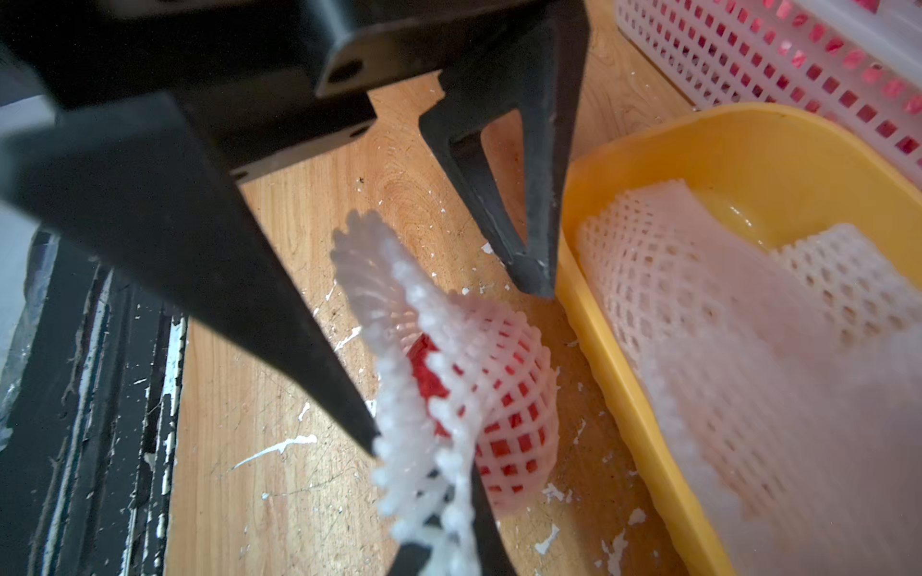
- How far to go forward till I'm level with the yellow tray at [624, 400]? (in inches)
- 1.4 inches
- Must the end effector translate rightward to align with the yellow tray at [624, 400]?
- Yes
